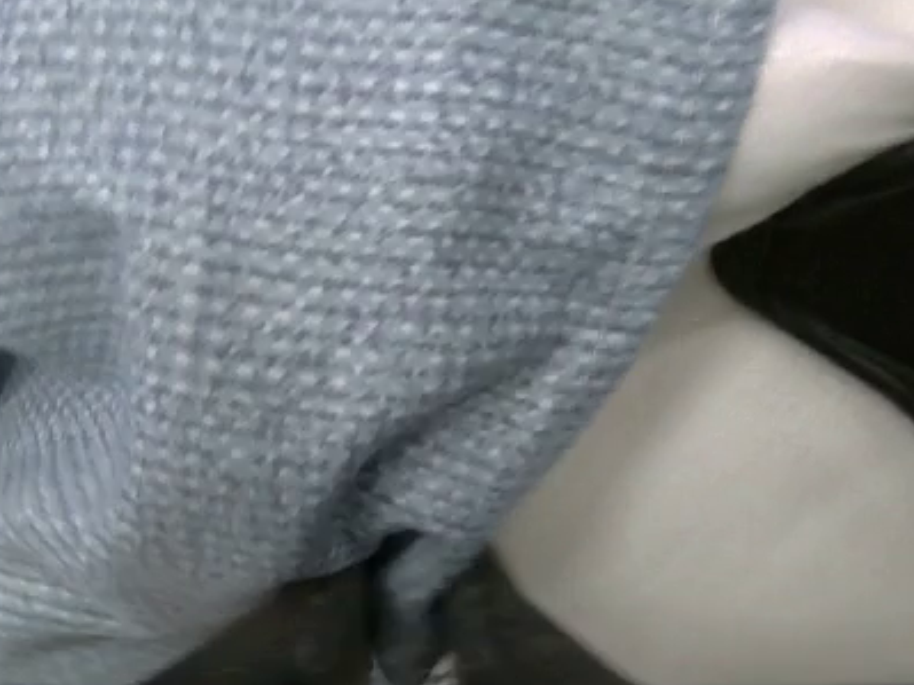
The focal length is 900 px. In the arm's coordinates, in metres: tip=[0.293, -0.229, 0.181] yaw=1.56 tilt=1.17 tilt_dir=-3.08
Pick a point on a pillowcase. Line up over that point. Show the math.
Pillowcase: at (331, 225)
Where the gripper would land: (413, 541)
Error right in the image ≈ 0.006 m (as if seen from straight overhead; perspective puts the point's pixel left of the landing spot)
Error up in the image ≈ 0.023 m
Image right, in the arm's axes = (cos(yaw), sin(yaw)) = (cos(1.56), sin(1.56)) = (0.011, 1.000)
Image up, in the arm's axes = (-sin(yaw), cos(yaw)) = (-1.000, 0.011)
Move = error right · image right + error up · image up = 0.006 · (0.011, 1.000) + 0.023 · (-1.000, 0.011) = (-0.023, 0.006) m
New position = tip + move = (0.293, -0.229) + (-0.023, 0.006) = (0.270, -0.223) m
Distance to move = √((-0.023)² + 0.006²) = 0.024 m
Lined up already (within 0.02 m)? 0.024 ≥ 0.02, so no
